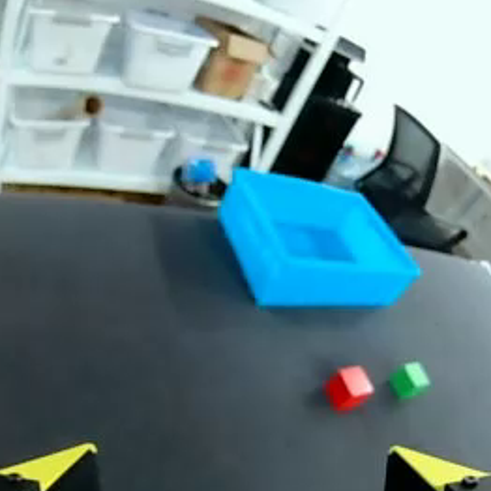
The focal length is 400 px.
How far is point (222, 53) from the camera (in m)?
1.201
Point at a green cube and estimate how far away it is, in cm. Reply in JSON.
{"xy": [409, 381], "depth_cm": 40.6}
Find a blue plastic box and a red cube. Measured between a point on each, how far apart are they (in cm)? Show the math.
Blue plastic box: at (313, 246), depth ≈ 55.0 cm
Red cube: at (347, 386), depth ≈ 35.6 cm
Difference in the image plane ≈ 16.0 cm
Depth difference = 55.0 − 35.6 = 19.4 cm
Total distance = √(difference in the image plane² + depth difference²) = √(16.0² + 19.4²) = 25.1 cm
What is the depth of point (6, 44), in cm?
89.3
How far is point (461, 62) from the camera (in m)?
2.040
